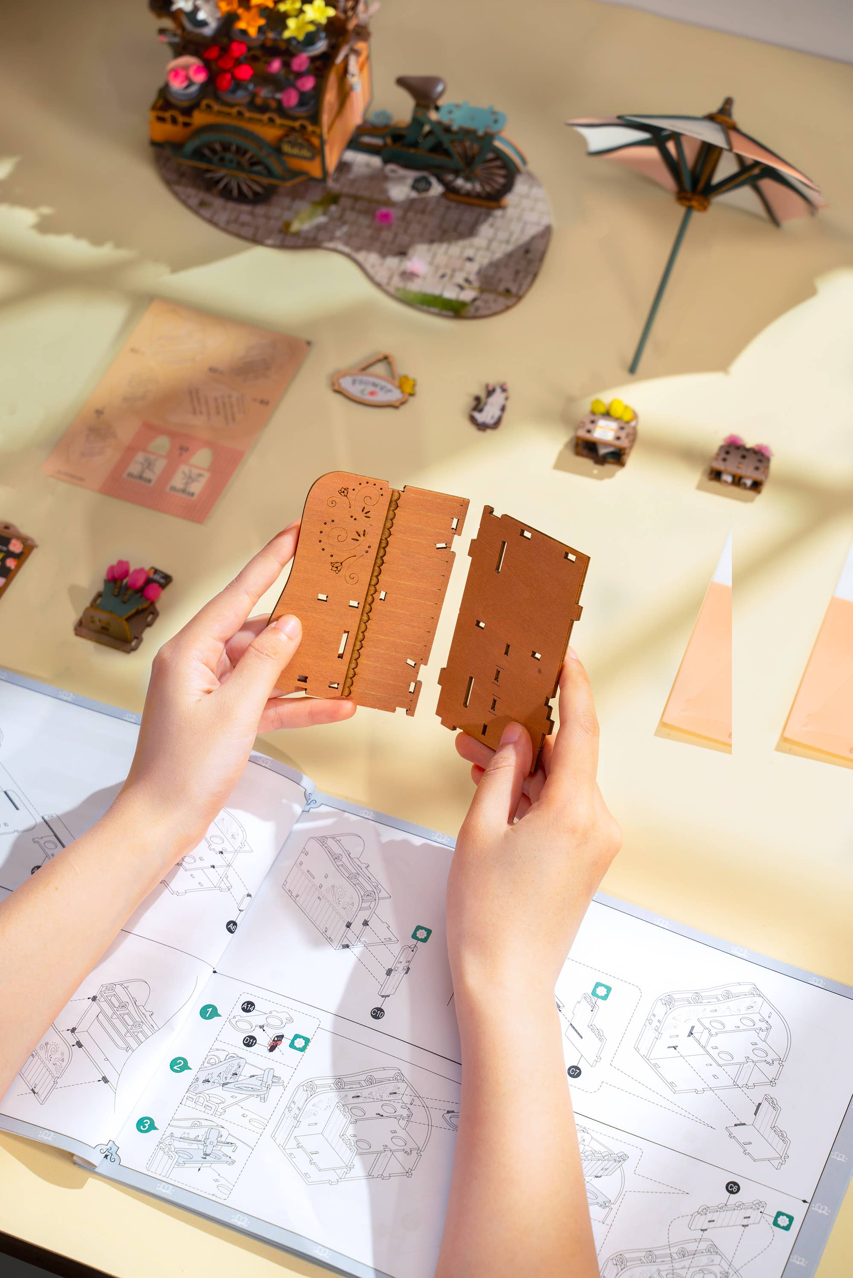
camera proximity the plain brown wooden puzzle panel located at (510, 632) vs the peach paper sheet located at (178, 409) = the plain brown wooden puzzle panel
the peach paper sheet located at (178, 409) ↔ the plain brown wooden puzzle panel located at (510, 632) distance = 11.1 in
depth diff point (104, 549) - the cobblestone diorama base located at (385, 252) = -4.6 in
